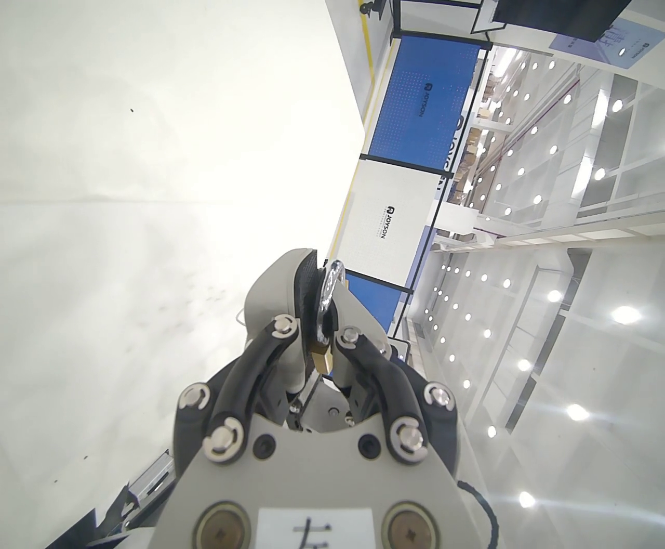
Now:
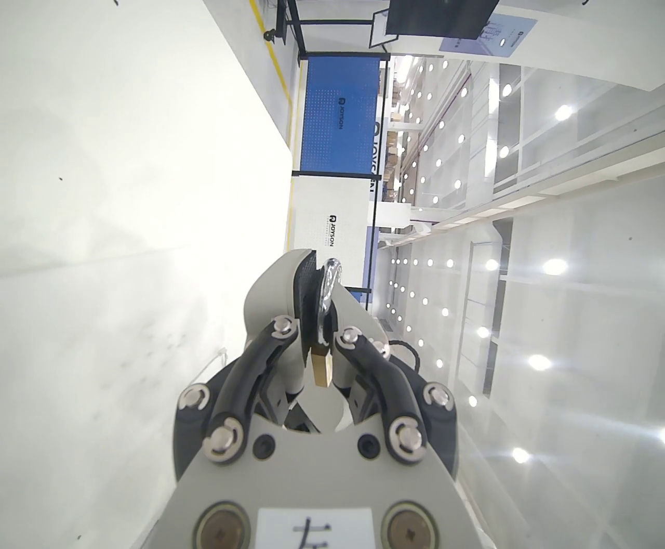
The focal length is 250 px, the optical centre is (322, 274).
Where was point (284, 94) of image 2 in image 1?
[369, 71]
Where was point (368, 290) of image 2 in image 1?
[410, 291]
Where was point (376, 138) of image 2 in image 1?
[457, 133]
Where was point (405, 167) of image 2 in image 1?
[482, 169]
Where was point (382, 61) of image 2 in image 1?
[482, 50]
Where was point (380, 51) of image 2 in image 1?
[481, 39]
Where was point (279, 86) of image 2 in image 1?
[365, 62]
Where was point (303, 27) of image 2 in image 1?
[403, 3]
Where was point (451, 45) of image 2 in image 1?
[564, 44]
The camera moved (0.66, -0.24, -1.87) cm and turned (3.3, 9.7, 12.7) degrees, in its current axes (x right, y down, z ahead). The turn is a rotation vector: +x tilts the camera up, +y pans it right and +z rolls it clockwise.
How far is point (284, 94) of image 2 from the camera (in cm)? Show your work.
Same point in image 1: (369, 71)
Lens distortion: too large to triangulate
Estimated depth: about 257.6 cm
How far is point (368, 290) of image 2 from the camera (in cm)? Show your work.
Same point in image 1: (410, 291)
Lens distortion: small
Without the rotation = (410, 291) rotated by (-3.3, -9.7, -12.7) degrees = (368, 290)
Disparity in x = 368 - 368 = 0 px, too small to triangulate
Estimated depth: about 313.8 cm
